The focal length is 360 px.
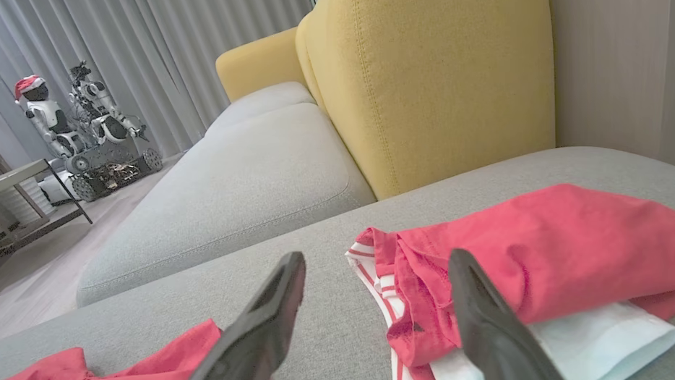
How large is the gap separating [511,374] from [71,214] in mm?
2816

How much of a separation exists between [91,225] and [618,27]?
108.34 inches

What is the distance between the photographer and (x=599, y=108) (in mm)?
492

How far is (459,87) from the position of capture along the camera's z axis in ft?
1.68

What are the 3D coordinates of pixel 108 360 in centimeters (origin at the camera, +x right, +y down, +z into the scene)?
(-20.4, 15.1, 31.6)

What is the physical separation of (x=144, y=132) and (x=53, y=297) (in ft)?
7.25

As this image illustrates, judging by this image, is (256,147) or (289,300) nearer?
(289,300)

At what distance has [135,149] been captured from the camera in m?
3.28

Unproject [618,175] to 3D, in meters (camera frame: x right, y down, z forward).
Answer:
(0.286, -0.016, 0.338)

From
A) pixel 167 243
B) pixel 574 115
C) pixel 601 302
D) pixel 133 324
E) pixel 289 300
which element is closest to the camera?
pixel 289 300

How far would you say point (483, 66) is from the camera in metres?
0.51

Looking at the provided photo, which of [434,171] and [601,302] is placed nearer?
[601,302]

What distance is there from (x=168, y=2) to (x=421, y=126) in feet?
11.88

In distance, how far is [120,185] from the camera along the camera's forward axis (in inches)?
123.39

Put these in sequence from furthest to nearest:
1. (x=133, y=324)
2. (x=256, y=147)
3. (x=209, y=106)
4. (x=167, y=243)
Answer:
(x=209, y=106) > (x=256, y=147) > (x=167, y=243) > (x=133, y=324)

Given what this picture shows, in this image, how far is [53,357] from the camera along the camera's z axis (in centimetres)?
29.2

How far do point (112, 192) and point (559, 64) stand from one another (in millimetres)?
3368

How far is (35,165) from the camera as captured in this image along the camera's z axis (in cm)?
208.6

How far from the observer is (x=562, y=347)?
0.567 feet

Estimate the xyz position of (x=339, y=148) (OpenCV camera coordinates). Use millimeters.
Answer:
(6, -95, 863)

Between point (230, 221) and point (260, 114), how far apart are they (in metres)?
1.12

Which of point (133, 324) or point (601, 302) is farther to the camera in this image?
point (133, 324)

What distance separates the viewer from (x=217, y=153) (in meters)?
1.11
